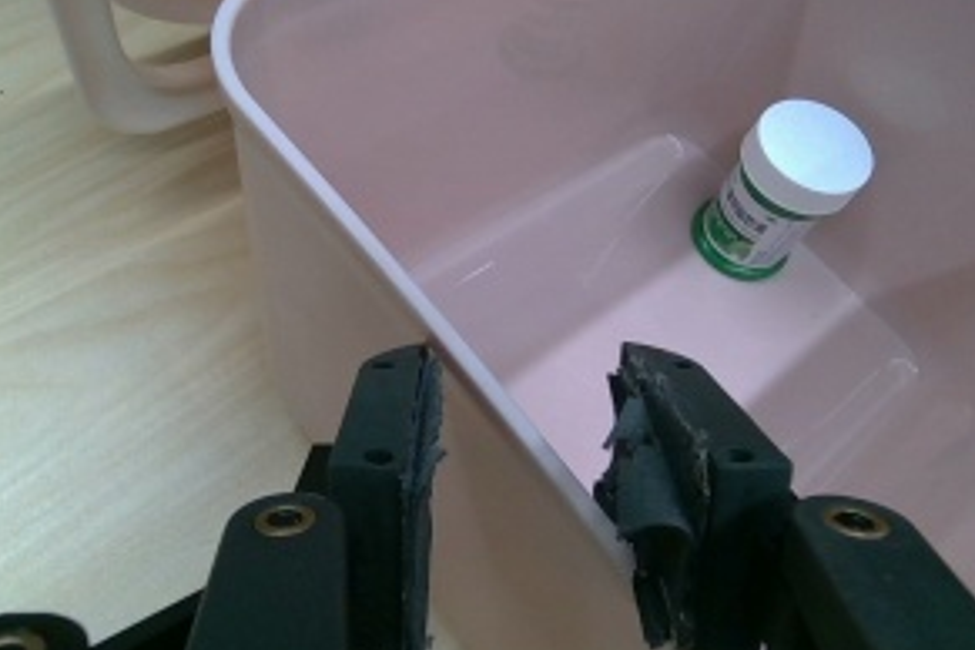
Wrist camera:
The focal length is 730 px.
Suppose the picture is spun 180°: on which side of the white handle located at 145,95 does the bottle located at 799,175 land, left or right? left
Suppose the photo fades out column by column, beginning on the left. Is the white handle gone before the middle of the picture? yes
